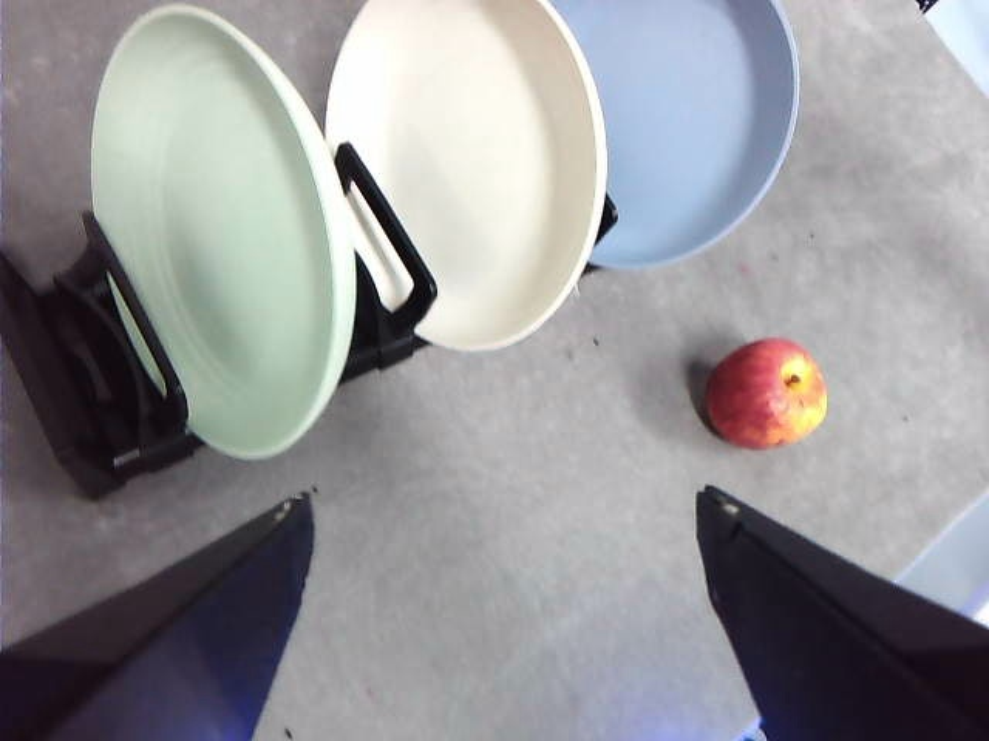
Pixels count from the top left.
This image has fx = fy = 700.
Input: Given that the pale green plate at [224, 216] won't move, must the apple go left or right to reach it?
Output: left
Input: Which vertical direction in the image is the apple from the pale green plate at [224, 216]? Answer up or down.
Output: down
